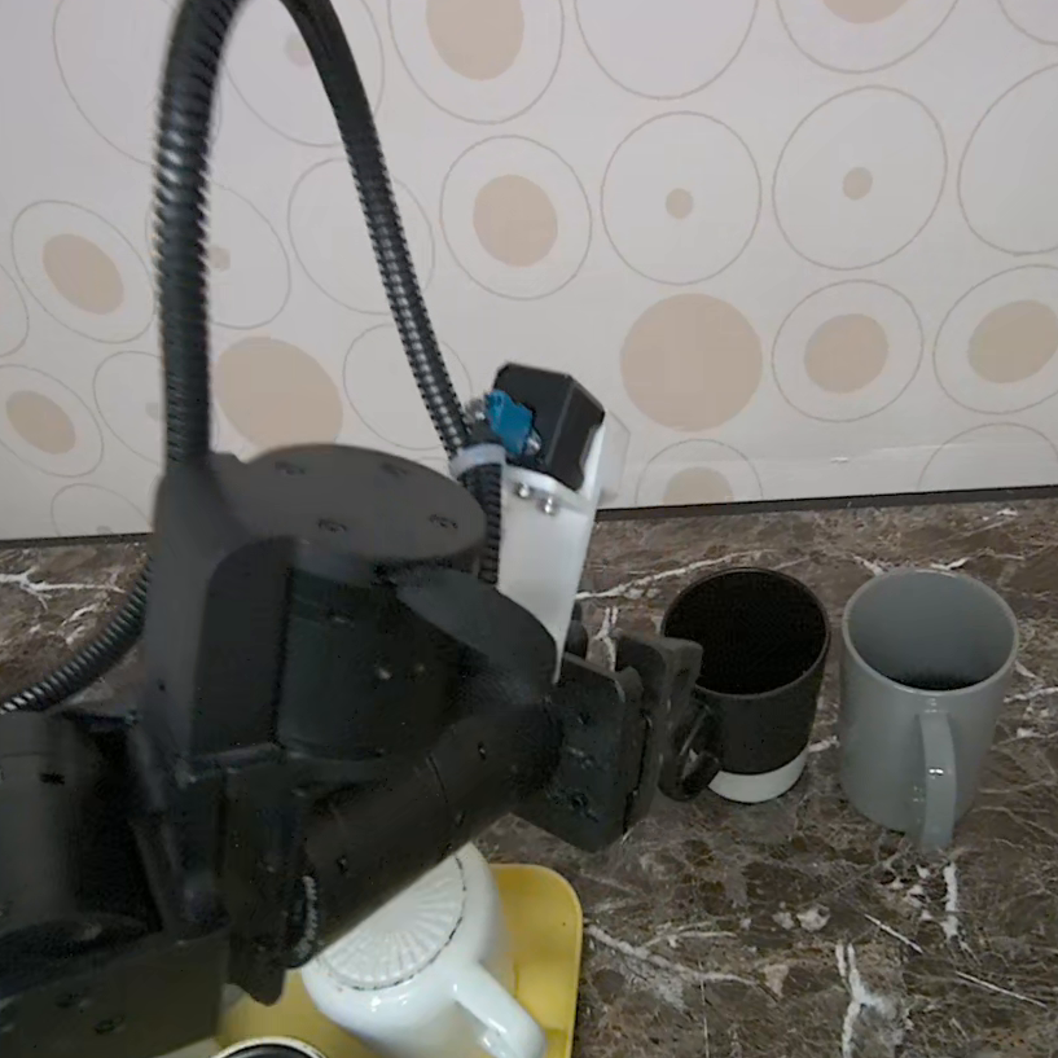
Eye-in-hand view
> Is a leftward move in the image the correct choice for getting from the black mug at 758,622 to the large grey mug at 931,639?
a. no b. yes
a
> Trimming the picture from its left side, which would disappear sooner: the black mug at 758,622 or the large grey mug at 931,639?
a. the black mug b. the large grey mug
a
